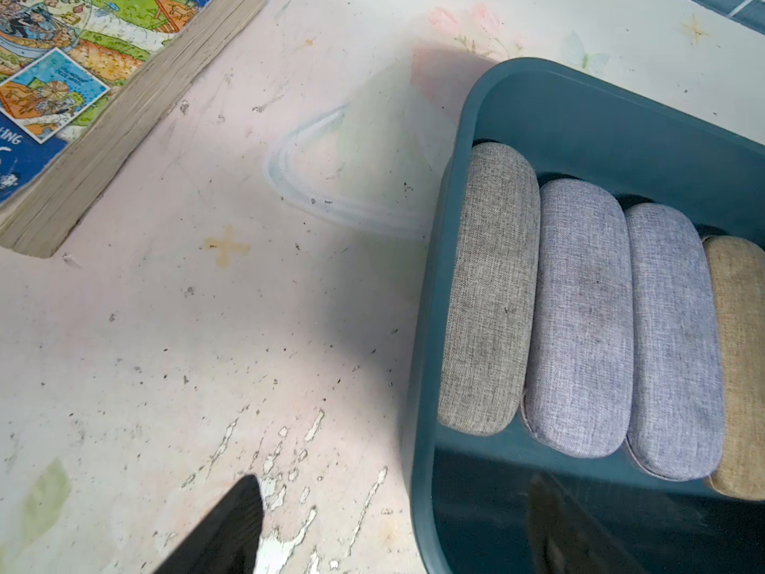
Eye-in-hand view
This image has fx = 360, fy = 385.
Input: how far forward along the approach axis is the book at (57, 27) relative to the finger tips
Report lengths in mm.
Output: Something like 149 mm.
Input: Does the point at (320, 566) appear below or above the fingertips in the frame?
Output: The point at (320, 566) appears below the fingertips in the frame.
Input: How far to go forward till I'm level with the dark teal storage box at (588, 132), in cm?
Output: 17.3 cm from the fingertips.
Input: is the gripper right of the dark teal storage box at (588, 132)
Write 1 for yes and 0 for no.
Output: 0
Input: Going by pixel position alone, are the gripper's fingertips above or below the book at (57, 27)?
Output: In the image, the gripper's fingertips are below the book at (57, 27).
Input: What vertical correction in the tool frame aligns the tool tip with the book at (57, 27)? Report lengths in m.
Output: It's 0.106 m up.
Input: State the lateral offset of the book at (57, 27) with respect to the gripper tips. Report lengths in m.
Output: Roughly 0.168 m left.
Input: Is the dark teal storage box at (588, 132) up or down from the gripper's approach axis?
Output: Move the gripper up.
